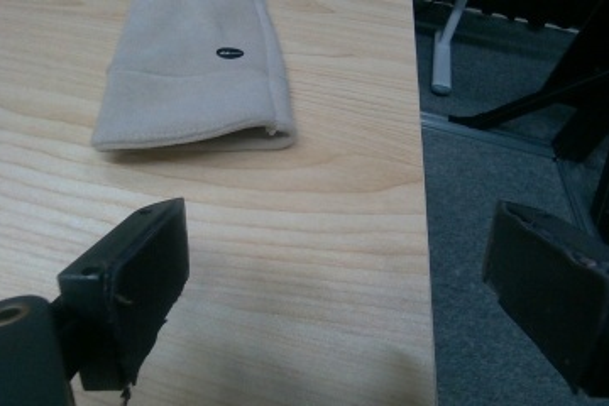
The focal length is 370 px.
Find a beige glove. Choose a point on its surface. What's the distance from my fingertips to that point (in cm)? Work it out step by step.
Where the fingertips would meet: pixel (327, 224), depth ~ 11.2 cm
Beige glove: pixel (195, 88), depth ~ 17.3 cm
Forward = object depth - fingertip depth = 17.3 - 11.2 = 6.1 cm
Right of the fingertips ~ -5.7 cm
Down from the fingertips ~ -6.0 cm
Distance = sqrt(forward**2 + right**2 + down**2) = sqrt(6.1**2 + (-5.7)**2 + (-6.0)**2) = 10.3 cm
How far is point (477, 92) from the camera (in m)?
1.416
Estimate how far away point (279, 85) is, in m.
0.189
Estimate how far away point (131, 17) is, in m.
0.214
